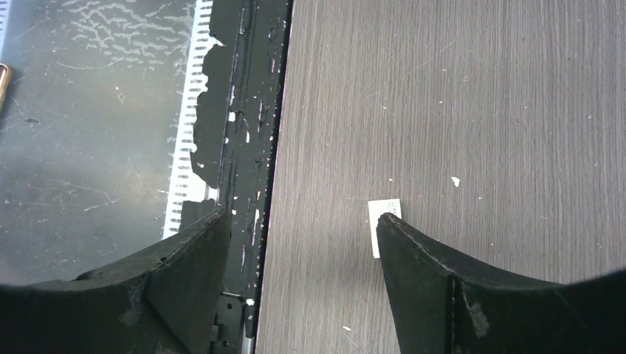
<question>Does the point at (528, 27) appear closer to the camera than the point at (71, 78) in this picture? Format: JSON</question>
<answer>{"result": true}</answer>
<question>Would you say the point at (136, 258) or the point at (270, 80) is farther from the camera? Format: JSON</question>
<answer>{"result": "point at (270, 80)"}</answer>
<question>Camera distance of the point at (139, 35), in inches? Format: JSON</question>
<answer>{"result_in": 16.9}</answer>
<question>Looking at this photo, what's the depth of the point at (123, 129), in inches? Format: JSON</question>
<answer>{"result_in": 16.4}</answer>
